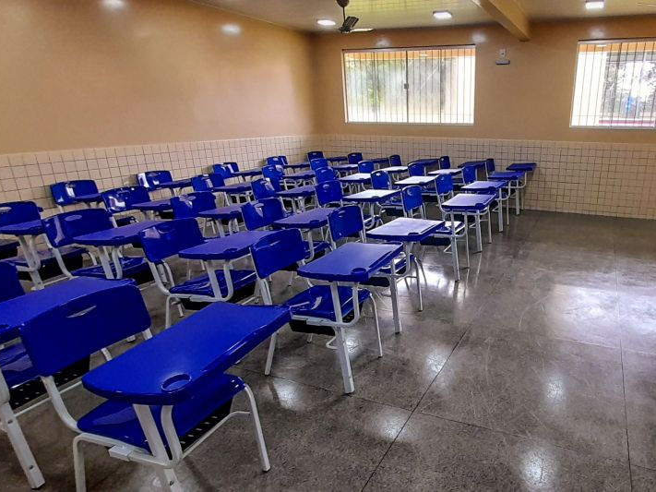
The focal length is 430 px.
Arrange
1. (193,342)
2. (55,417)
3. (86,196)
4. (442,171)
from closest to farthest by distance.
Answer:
(193,342) → (55,417) → (86,196) → (442,171)

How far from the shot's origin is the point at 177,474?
1981 mm

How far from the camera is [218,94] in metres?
6.71

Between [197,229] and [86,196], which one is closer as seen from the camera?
[197,229]

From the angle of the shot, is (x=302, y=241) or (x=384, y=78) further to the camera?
(x=384, y=78)

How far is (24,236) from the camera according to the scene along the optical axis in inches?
133

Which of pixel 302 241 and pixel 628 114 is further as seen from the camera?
pixel 628 114

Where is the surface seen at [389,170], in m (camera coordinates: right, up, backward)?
(0.90, 1.10, -6.24)

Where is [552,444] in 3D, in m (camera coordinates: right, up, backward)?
(1.08, -0.96, -2.05)

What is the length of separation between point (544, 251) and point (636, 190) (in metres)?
2.77

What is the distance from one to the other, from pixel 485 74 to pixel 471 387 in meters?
6.20

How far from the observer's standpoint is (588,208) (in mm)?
6852

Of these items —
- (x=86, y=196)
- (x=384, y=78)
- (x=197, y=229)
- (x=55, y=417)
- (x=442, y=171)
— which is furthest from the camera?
(x=384, y=78)

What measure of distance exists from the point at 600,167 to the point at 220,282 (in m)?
6.31

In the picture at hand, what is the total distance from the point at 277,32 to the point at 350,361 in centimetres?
670

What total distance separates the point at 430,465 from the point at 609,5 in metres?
6.08

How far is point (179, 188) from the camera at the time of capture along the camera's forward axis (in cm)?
632

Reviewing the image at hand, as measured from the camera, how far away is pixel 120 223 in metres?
5.00

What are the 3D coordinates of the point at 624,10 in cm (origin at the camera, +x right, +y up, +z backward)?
(392, 311, -563)

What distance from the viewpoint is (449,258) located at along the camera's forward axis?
483 centimetres

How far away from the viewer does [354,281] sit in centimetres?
215

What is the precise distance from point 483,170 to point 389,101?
229 centimetres

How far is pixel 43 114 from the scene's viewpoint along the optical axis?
4776mm
